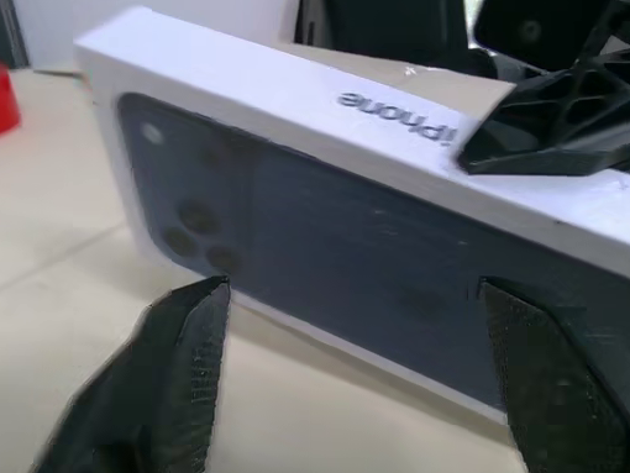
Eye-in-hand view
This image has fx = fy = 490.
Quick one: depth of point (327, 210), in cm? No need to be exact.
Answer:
14 centimeters
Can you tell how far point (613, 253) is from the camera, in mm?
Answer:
108 millimeters
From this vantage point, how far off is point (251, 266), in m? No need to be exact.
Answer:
0.18 meters
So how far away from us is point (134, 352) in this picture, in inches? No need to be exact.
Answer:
3 inches
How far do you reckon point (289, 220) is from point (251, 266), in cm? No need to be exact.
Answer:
3 centimeters
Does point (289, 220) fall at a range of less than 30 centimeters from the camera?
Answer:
yes
